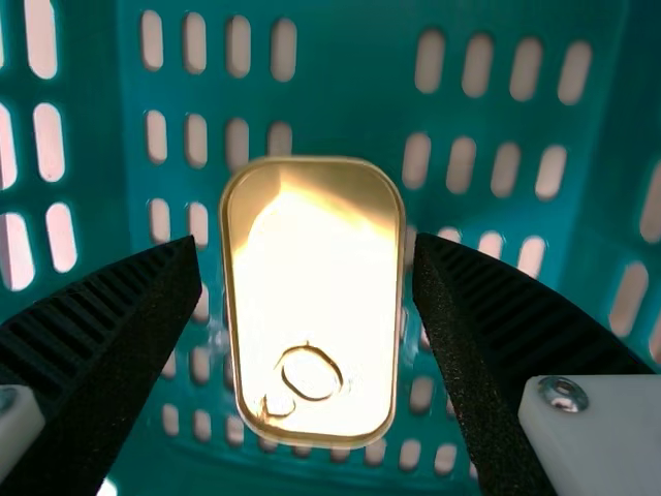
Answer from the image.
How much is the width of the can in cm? 6 centimeters
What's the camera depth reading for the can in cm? 13 centimeters
